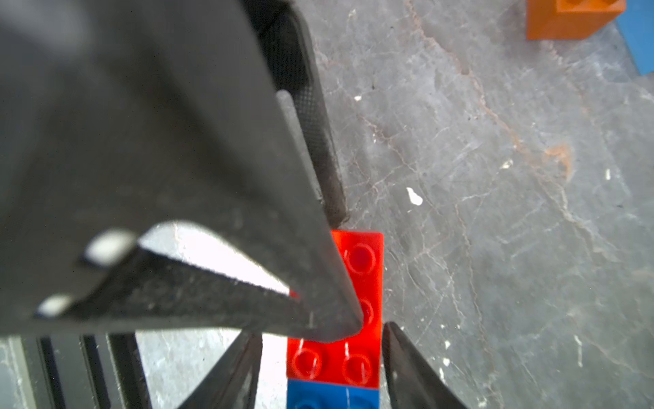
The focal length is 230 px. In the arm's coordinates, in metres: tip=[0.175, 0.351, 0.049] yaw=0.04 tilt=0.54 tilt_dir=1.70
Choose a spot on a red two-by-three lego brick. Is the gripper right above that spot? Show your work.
Red two-by-three lego brick: pixel (343, 362)
Where the gripper would land: (322, 334)
Error right in the picture ≈ 0.008 m
Error up in the picture ≈ 0.001 m
Picture right, in the arm's axes = (cos(yaw), sin(yaw)) = (cos(0.04), sin(0.04)) = (0.999, 0.040)
Picture up, in the arm's axes = (-sin(yaw), cos(yaw)) = (-0.040, 0.999)
Move = error right * picture right + error up * picture up = 0.008 * (0.999, 0.040) + 0.001 * (-0.040, 0.999) = (0.008, 0.001) m
Target = tip + move = (0.175, 0.351) + (0.008, 0.001) = (0.183, 0.352) m
Length of the move = sqrt(0.008^2 + 0.001^2) = 0.008 m
Lined up (within 0.02 m)? 0.008 < 0.02, so yes
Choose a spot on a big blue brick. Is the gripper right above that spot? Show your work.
Big blue brick: pixel (310, 395)
Where the gripper would land: (322, 334)
Error right in the picture ≈ -0.002 m
Error up in the picture ≈ -0.010 m
Picture right, in the arm's axes = (cos(yaw), sin(yaw)) = (cos(0.04), sin(0.04)) = (0.999, 0.040)
Picture up, in the arm's axes = (-sin(yaw), cos(yaw)) = (-0.040, 0.999)
Move = error right * picture right + error up * picture up = -0.002 * (0.999, 0.040) + (-0.010) * (-0.040, 0.999) = (-0.002, -0.010) m
Target = tip + move = (0.175, 0.351) + (-0.002, -0.010) = (0.173, 0.341) m
Length of the move = sqrt((-0.002)^2 + (-0.010)^2) = 0.010 m
Lined up (within 0.02 m)? 0.010 < 0.02, so yes
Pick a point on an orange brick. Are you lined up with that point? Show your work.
Orange brick: pixel (557, 19)
Where the gripper would land: (322, 334)
Error right in the picture ≈ 0.119 m
Error up in the picture ≈ 0.141 m
Picture right, in the arm's axes = (cos(yaw), sin(yaw)) = (cos(0.04), sin(0.04)) = (0.999, 0.040)
Picture up, in the arm's axes = (-sin(yaw), cos(yaw)) = (-0.040, 0.999)
Move = error right * picture right + error up * picture up = 0.119 * (0.999, 0.040) + 0.141 * (-0.040, 0.999) = (0.113, 0.146) m
Target = tip + move = (0.175, 0.351) + (0.113, 0.146) = (0.288, 0.497) m
Length of the move = sqrt(0.113^2 + 0.146^2) = 0.185 m
Lined up (within 0.02 m)? 0.185 >= 0.02, so no
